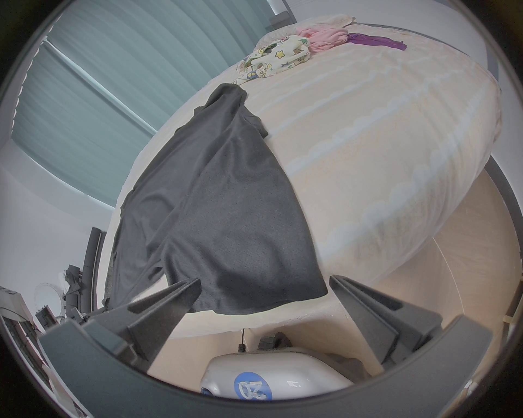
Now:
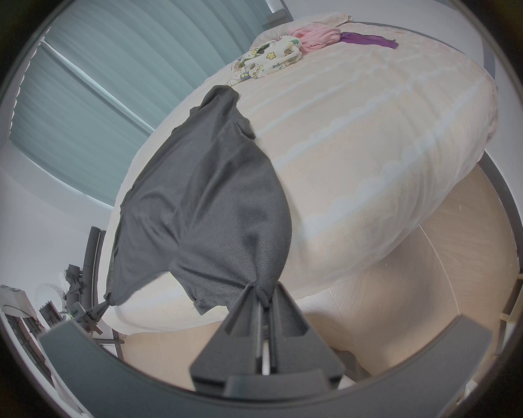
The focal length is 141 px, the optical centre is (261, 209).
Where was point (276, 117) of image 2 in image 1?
[292, 115]
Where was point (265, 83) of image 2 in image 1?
[274, 81]
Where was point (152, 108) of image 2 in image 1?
[155, 110]
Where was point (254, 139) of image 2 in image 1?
[266, 138]
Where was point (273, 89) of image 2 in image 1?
[284, 87]
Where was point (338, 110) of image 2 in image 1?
[360, 109]
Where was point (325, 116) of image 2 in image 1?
[347, 115]
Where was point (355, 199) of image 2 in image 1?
[388, 206]
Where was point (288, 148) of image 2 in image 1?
[309, 147]
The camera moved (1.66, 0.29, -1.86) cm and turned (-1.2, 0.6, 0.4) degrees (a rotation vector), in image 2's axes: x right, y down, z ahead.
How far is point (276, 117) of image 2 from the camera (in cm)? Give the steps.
Same point in image 1: (292, 115)
Lens distortion: too large to triangulate
Depth by eye ≈ 18.6 cm
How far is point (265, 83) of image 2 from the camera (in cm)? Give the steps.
Same point in image 1: (274, 81)
Lens distortion: too large to triangulate
Depth by eye ≈ 26.2 cm
